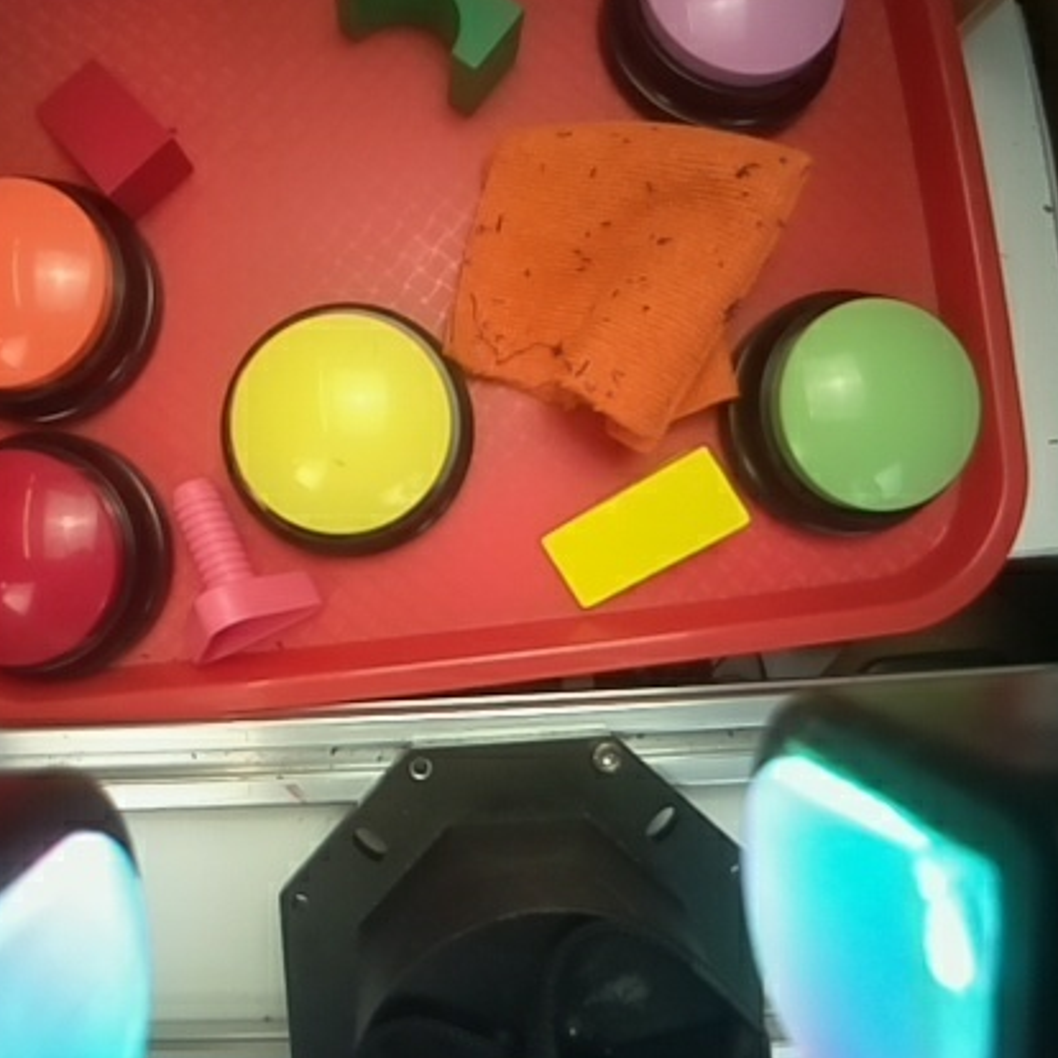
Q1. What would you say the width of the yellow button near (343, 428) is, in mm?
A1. 82 millimeters

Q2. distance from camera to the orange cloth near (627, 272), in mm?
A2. 272 millimeters

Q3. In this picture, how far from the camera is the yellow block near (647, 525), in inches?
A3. 11.4 inches

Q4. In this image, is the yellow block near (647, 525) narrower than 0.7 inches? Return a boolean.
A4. false

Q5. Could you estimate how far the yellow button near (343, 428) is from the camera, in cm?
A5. 27.1 centimeters

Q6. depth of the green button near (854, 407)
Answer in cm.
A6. 27.2 centimeters

